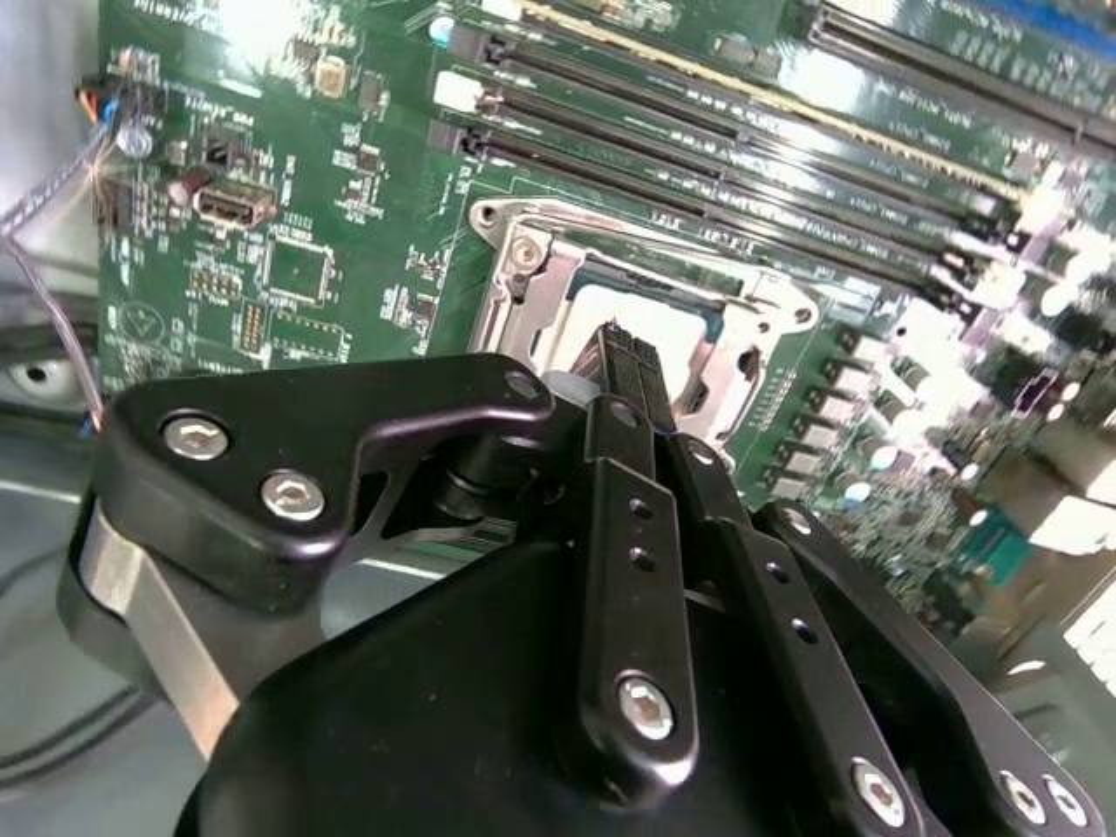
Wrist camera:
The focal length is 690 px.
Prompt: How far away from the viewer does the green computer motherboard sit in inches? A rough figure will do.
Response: 7 in

